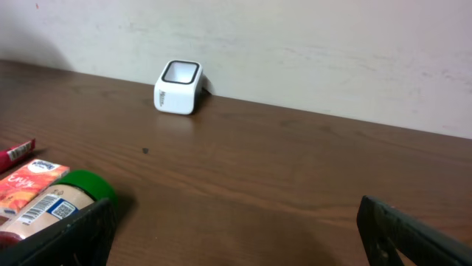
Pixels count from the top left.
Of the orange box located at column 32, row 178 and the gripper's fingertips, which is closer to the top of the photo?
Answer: The orange box located at column 32, row 178 is nearer the top of the photo than the gripper's fingertips.
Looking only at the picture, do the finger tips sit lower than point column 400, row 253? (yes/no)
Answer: No.
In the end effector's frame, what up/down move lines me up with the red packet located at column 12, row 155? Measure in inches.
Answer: The gripper's vertical error to the red packet located at column 12, row 155, expressed in its own frame, is 3.8 in down.
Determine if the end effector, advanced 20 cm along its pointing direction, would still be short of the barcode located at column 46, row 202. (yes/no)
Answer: No.
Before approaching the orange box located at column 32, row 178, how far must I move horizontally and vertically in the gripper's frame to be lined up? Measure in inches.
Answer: In the gripper frame, pointing the fingers straight at the orange box located at column 32, row 178 calls for a shift of 9.7 in left and 3.9 in down.
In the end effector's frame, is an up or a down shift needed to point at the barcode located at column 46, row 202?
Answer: For pointing at the barcode located at column 46, row 202, the required vertical shift in the gripper's own frame is down.
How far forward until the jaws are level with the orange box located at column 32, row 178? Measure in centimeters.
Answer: About 16.4 cm, forward only.
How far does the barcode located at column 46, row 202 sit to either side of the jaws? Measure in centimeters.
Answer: 16.8 cm left to line up with the barcode located at column 46, row 202.
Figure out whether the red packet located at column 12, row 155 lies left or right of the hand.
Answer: I'm going with left.
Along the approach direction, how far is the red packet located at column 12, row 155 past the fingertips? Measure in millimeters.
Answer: Close to 213 mm.
